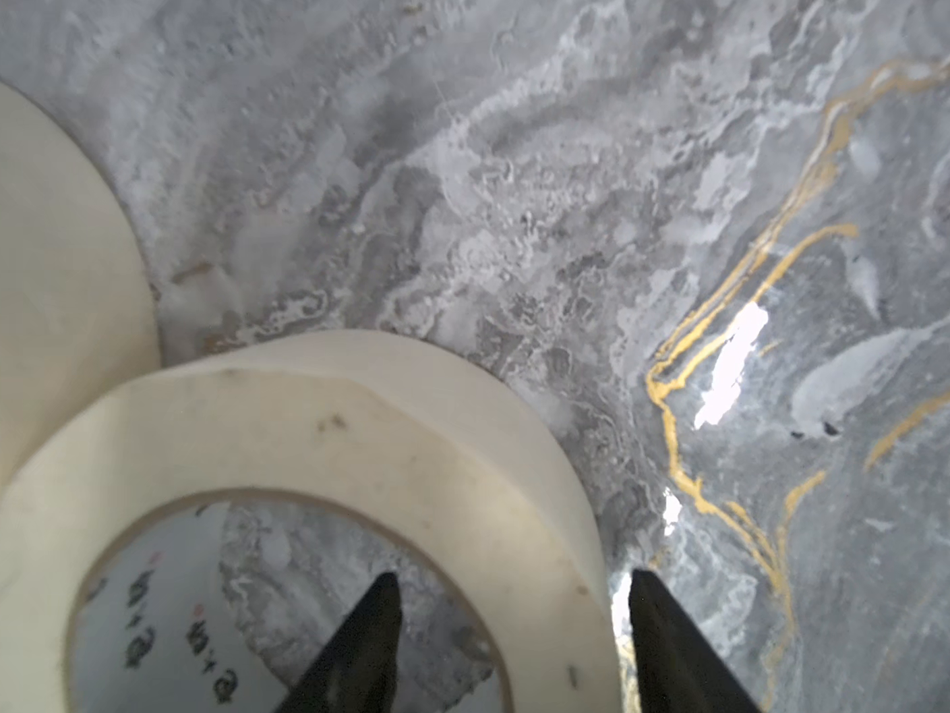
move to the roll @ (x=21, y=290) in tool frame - Left 9.0 cm, then up 5.9 cm, then forward 1.3 cm
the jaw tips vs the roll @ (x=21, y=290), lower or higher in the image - Lower
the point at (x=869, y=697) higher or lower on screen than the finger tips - Lower
